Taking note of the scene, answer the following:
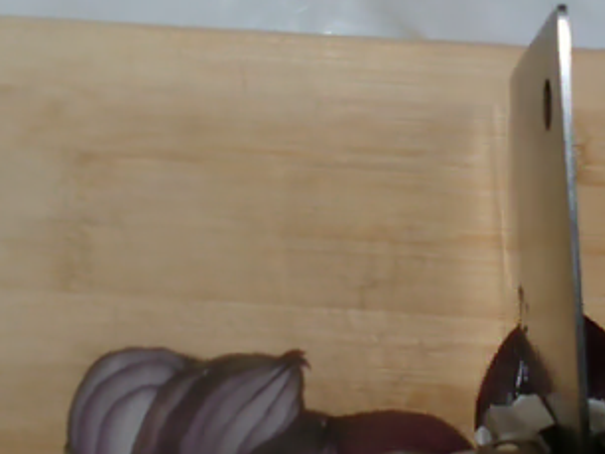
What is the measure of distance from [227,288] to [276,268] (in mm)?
15

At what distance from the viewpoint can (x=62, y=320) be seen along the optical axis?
264 mm

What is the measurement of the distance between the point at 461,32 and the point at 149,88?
0.09 metres

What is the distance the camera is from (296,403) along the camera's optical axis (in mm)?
250

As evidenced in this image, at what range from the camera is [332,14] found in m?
0.28

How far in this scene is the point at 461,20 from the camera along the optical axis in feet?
0.89

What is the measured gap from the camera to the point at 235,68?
10.26 inches

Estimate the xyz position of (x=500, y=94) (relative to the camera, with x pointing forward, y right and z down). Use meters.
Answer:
(0.250, 0.056, -0.038)

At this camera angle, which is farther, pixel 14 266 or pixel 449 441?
pixel 14 266

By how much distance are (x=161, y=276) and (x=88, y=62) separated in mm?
65

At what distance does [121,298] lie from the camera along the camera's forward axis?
262 millimetres

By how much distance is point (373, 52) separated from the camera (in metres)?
0.26

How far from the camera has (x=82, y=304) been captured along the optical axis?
0.865ft

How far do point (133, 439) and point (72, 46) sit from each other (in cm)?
11.3

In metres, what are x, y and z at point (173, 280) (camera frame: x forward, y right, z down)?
(0.260, -0.036, 0.015)

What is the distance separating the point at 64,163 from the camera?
0.872 feet

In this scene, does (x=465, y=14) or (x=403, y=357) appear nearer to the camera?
(x=403, y=357)

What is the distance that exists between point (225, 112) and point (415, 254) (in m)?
0.07

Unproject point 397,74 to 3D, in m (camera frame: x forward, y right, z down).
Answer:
(0.254, 0.027, -0.044)
